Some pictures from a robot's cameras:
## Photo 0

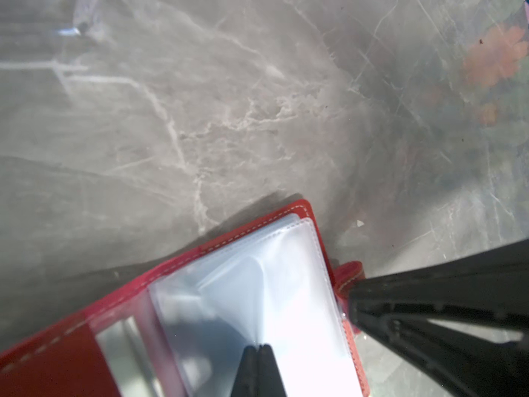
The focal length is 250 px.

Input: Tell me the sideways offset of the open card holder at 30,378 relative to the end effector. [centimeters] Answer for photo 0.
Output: left 6.7 cm
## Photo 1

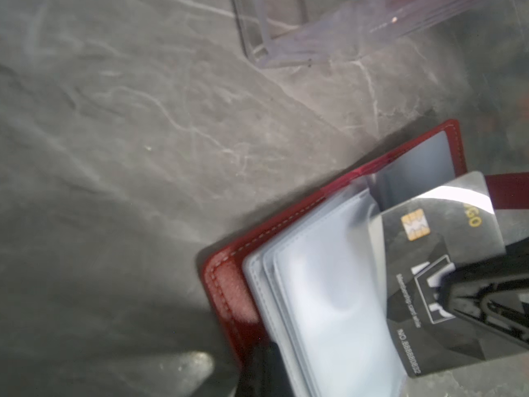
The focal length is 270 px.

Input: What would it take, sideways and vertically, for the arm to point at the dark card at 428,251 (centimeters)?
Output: right 7.2 cm, up 1.6 cm
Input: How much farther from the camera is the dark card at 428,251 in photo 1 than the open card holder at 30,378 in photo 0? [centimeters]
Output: 4.6 cm
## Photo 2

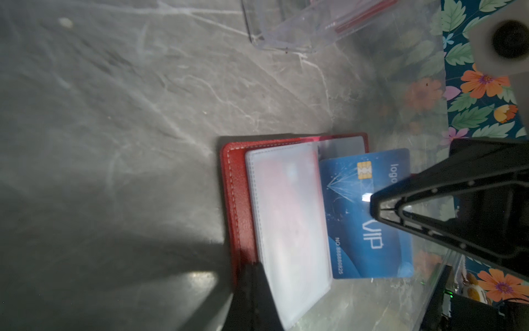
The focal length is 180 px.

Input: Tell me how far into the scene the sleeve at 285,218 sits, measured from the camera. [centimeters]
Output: 11.1 cm
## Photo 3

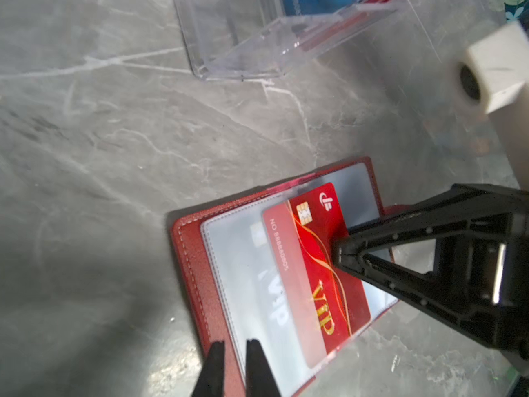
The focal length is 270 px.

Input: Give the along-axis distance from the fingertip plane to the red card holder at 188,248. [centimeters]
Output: 4.2 cm
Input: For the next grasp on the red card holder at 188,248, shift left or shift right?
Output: left
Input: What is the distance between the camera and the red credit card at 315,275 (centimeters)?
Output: 16.6 cm
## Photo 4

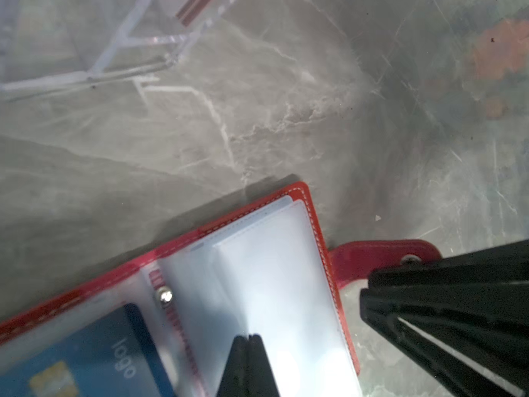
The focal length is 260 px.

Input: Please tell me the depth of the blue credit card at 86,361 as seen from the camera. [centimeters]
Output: 8.1 cm
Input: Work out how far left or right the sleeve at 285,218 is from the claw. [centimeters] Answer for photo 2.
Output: right 1.9 cm
